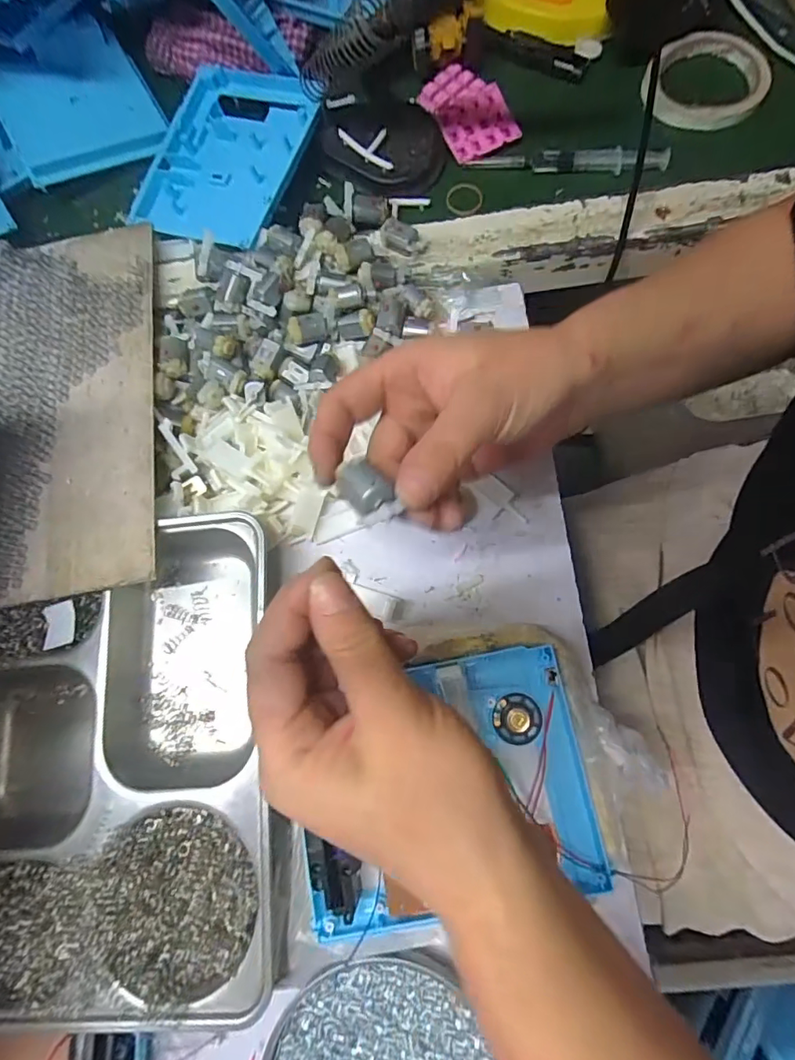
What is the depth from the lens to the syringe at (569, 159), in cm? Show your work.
Edges: (467, 167), (670, 155)
True span across the line of sight ≈ 16.7 cm
Apparent span = √((670 - 467)² + (167 - 155)²) = 203 px
Focal length ≈ 510 px
Depth = focal length × true span / apparent span = 510 × 16.7 / 203 = 42.0 cm
